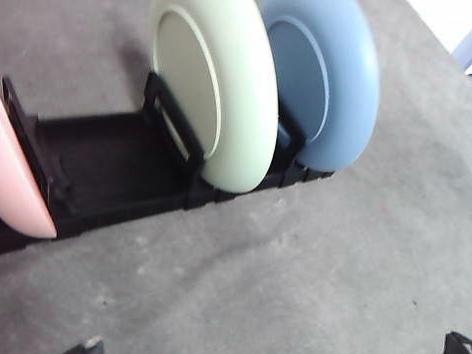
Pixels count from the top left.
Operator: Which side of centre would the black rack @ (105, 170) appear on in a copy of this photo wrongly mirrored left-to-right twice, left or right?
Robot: left
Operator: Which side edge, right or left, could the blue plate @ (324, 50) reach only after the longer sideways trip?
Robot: left
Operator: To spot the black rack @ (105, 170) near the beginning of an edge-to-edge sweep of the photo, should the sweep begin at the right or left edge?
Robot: left
